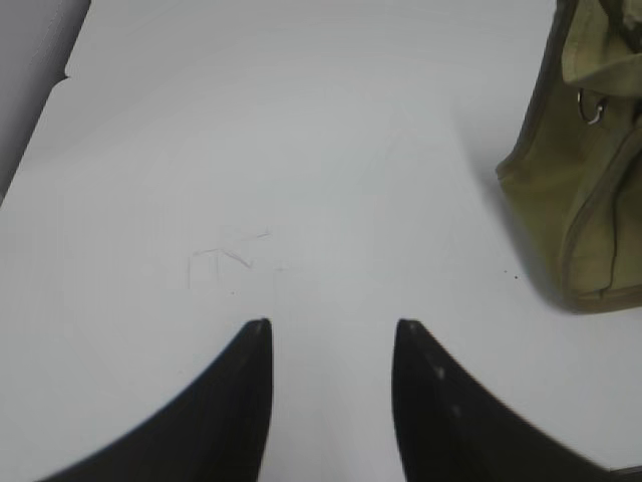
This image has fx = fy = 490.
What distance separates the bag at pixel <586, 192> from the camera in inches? around 11.9 inches
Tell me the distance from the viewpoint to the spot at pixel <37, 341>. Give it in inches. around 14.3 inches
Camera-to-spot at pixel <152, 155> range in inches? around 19.7 inches
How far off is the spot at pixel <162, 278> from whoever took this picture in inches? around 15.5 inches
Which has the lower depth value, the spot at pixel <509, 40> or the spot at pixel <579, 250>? the spot at pixel <579, 250>
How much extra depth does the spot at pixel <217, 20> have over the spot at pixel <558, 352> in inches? around 14.3 inches
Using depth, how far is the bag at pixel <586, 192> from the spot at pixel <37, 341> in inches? around 15.3 inches
